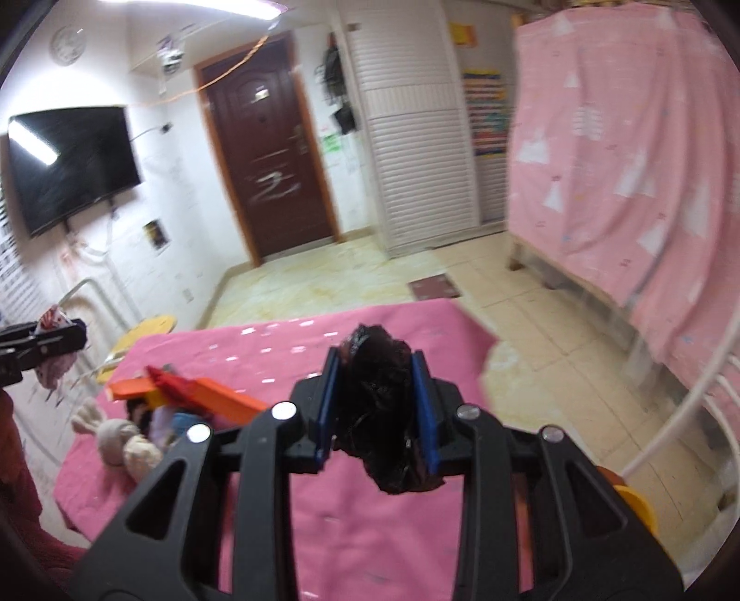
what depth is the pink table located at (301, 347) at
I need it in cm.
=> approx. 32.9 cm
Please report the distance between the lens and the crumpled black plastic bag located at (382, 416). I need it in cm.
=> approx. 9.7 cm
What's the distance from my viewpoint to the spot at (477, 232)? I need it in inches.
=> approx. 84.7 in
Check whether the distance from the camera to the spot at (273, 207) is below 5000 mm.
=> yep
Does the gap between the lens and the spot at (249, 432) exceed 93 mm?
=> nope
